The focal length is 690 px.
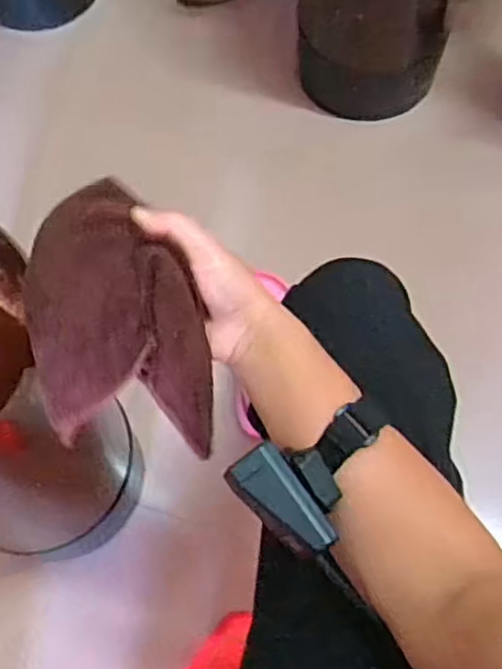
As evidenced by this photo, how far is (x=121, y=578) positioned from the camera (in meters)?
0.88

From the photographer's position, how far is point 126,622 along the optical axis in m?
0.85

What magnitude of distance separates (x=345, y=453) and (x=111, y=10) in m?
1.26

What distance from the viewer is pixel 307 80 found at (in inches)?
46.94

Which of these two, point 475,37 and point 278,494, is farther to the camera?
point 475,37

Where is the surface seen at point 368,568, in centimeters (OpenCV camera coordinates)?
(6.9, 13.8, 39.7)

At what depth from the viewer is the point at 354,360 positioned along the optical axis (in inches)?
21.05

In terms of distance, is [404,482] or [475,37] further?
[475,37]

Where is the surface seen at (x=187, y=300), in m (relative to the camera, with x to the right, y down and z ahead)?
(-0.041, -0.021, 0.436)

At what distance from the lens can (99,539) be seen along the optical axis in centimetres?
88.6

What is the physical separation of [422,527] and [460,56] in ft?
4.03

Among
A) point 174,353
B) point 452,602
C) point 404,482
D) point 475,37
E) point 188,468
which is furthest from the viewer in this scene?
point 475,37

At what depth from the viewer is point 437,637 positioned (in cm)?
35.9

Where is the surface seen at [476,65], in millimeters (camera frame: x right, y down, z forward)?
(420, -500, 1343)

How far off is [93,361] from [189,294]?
74 millimetres

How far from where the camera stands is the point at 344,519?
1.333 feet

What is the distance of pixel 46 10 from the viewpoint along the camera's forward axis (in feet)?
4.47

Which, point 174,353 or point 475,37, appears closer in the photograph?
point 174,353

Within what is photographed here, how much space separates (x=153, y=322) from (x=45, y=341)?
71mm

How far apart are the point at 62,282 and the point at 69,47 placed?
3.666ft

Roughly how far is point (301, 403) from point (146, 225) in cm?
14.6

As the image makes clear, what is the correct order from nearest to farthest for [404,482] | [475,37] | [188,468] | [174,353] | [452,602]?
[452,602], [404,482], [174,353], [188,468], [475,37]

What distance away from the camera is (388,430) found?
0.42 metres
